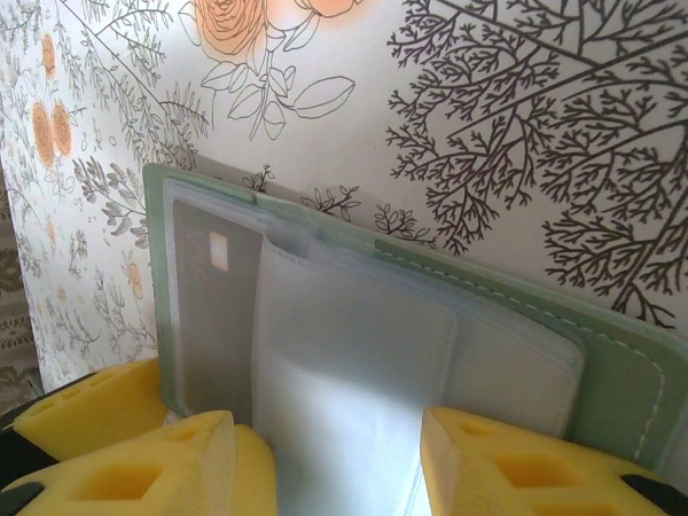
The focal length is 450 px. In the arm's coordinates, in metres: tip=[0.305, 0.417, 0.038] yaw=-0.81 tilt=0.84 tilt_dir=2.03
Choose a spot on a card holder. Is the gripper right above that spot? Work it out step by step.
Card holder: pixel (624, 381)
Spot straight below the gripper: (378, 402)
Gap right in the picture ≈ 0.046 m
Gap up in the picture ≈ 0.020 m
Picture right, in the arm's axes = (cos(yaw), sin(yaw)) = (cos(-0.81), sin(-0.81)) = (0.689, -0.724)
Picture up, in the arm's axes = (-sin(yaw), cos(yaw)) = (0.724, 0.689)
Move = gap right × picture right + gap up × picture up = 0.046 × (0.689, -0.724) + 0.020 × (0.724, 0.689) = (0.046, -0.020) m
Goal = tip + move = (0.305, 0.417) + (0.046, -0.020) = (0.351, 0.397) m
Length of the move = √(0.046² + (-0.020)²) = 0.050 m
Lined up (within 0.02 m)? 0.050 ≥ 0.02, so no
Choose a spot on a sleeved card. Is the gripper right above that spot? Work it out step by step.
Sleeved card: pixel (209, 317)
Spot straight below the gripper: (378, 402)
Gap right in the picture ≈ -0.075 m
Gap up in the picture ≈ 0.002 m
Picture right, in the arm's axes = (cos(yaw), sin(yaw)) = (cos(-0.81), sin(-0.81)) = (0.689, -0.724)
Picture up, in the arm's axes = (-sin(yaw), cos(yaw)) = (0.724, 0.689)
Move = gap right × picture right + gap up × picture up = -0.075 × (0.689, -0.724) + 0.002 × (0.724, 0.689) = (-0.050, 0.056) m
Goal = tip + move = (0.305, 0.417) + (-0.050, 0.056) = (0.255, 0.473) m
Length of the move = √((-0.050)² + 0.056²) = 0.075 m
Lined up (within 0.02 m)? 0.075 ≥ 0.02, so no
